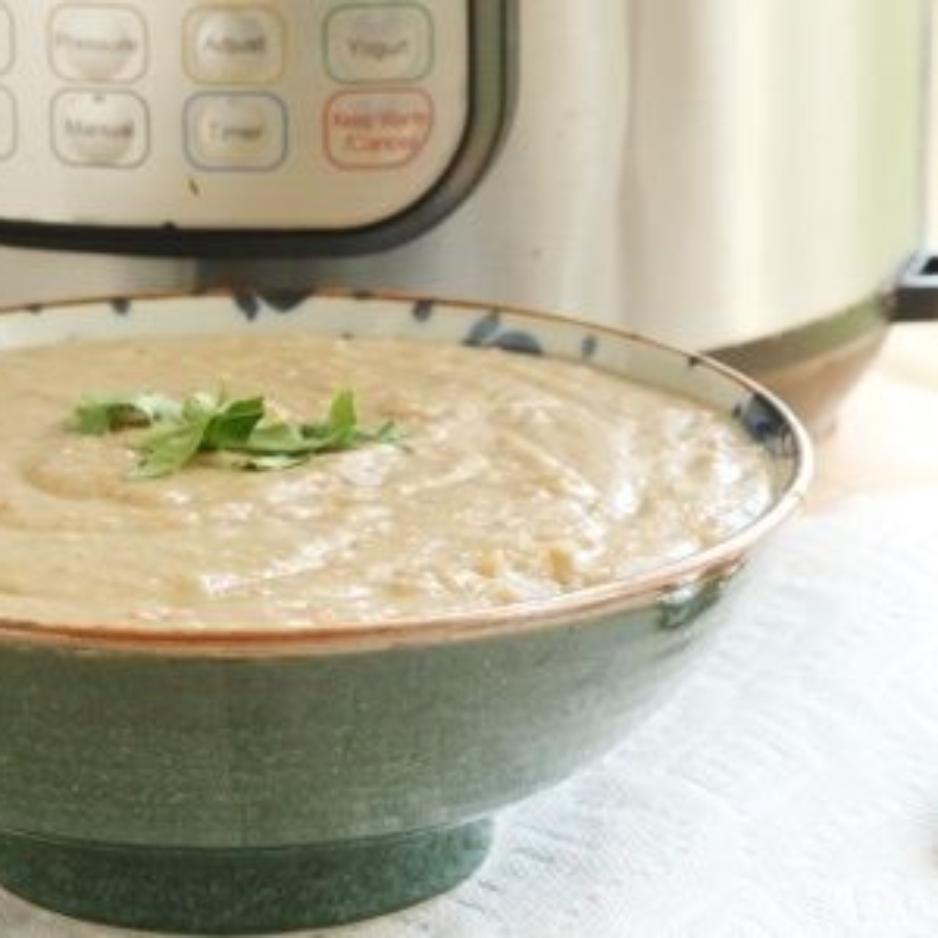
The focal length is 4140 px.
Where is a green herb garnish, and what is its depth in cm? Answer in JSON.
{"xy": [223, 429], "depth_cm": 65.9}
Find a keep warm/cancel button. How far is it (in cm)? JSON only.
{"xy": [376, 126], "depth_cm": 74.5}
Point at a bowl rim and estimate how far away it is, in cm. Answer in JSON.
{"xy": [229, 636], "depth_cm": 57.6}
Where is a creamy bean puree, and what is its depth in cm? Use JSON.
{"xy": [207, 523], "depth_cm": 63.2}
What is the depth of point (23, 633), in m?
0.58
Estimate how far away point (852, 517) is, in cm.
80.2
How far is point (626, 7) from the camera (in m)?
0.74
